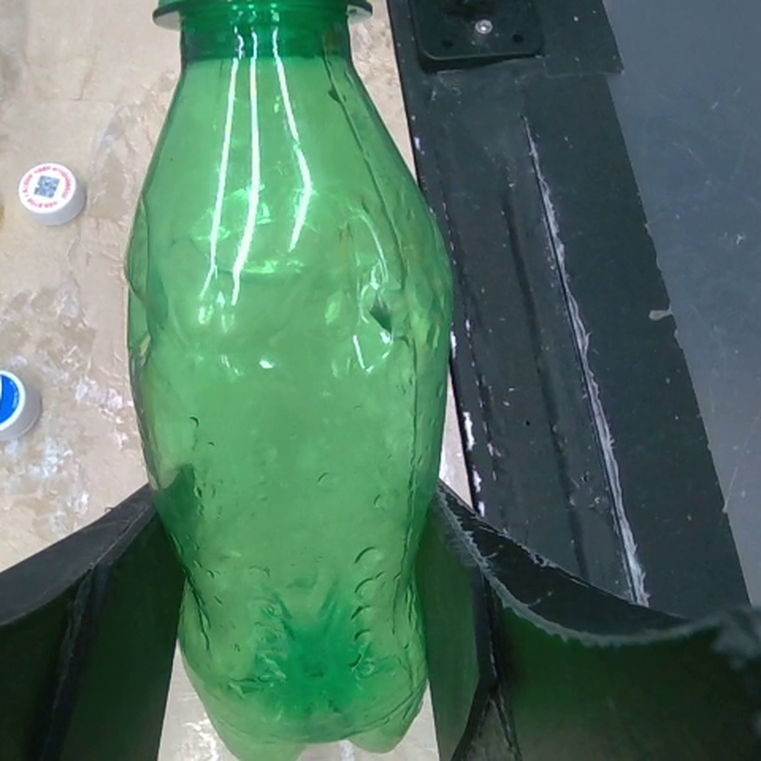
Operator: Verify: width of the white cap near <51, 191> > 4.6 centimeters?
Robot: No
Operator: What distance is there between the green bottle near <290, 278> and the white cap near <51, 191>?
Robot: Roughly 27 centimeters
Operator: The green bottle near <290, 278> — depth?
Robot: Roughly 9 centimeters
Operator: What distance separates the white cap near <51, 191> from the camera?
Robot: Roughly 31 centimeters
